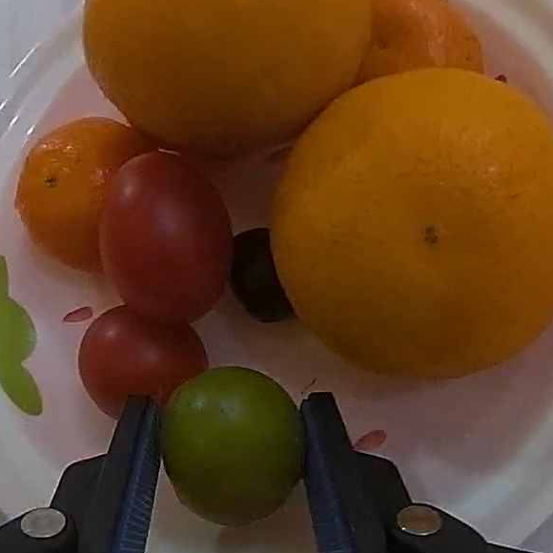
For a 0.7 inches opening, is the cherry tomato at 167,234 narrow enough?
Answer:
No.
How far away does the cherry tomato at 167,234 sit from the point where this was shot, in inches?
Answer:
4.9
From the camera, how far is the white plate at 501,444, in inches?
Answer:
4.3
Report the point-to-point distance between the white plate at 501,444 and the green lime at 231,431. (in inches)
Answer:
2.3
